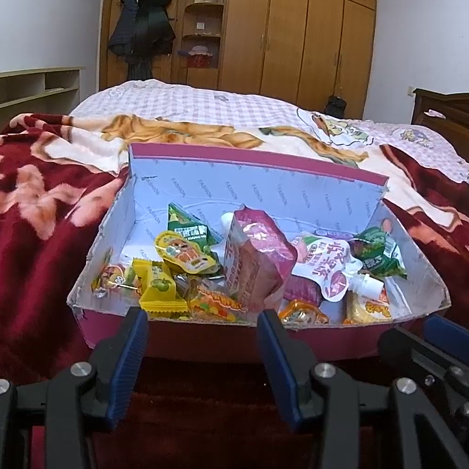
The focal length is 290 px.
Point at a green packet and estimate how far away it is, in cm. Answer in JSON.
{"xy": [373, 245], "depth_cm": 22.2}
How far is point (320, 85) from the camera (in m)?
2.428
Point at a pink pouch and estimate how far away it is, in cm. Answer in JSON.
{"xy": [259, 256], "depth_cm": 16.4}
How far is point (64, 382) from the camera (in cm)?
6.7
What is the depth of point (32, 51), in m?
1.531
